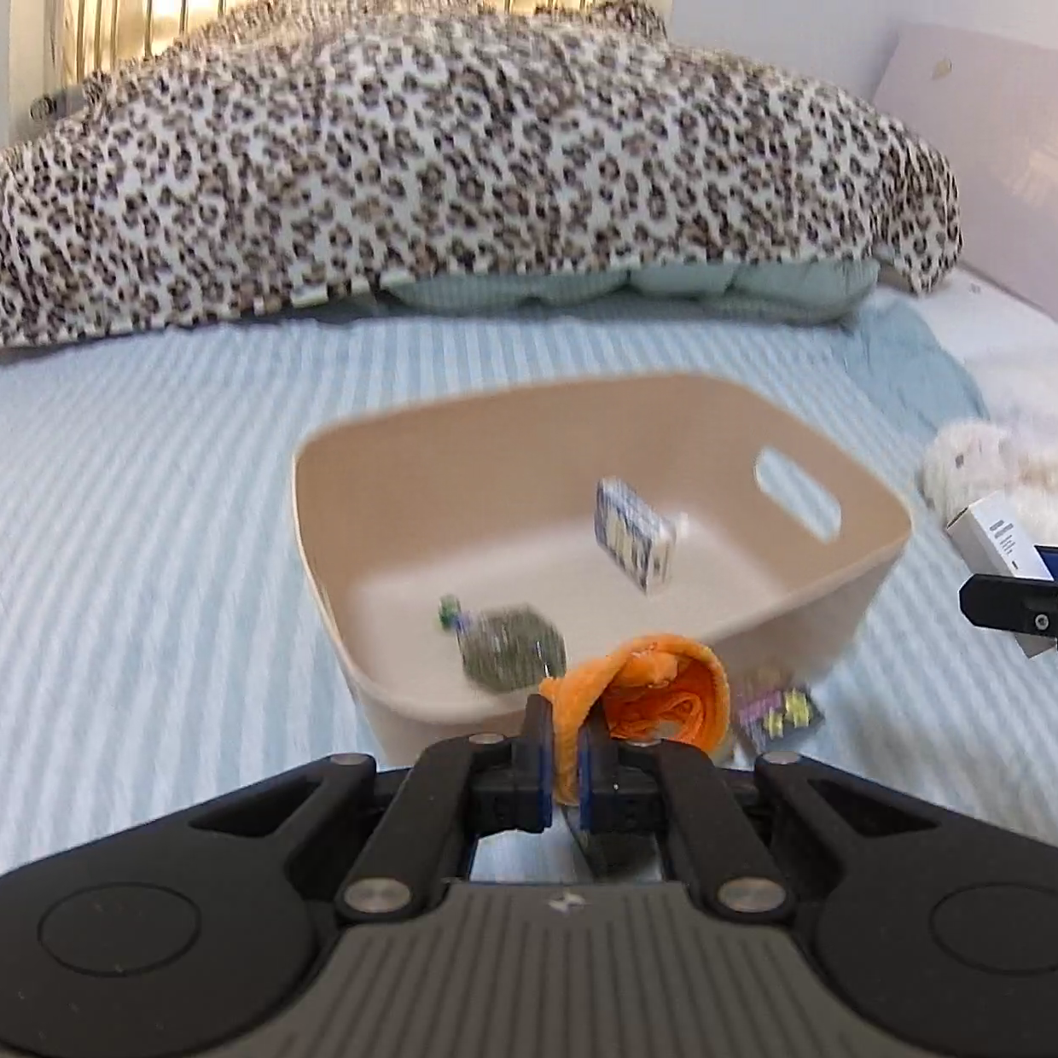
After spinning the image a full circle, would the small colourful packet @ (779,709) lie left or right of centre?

right

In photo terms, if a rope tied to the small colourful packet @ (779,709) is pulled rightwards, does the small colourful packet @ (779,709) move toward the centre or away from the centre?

away from the centre

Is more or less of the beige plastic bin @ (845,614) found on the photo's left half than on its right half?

less

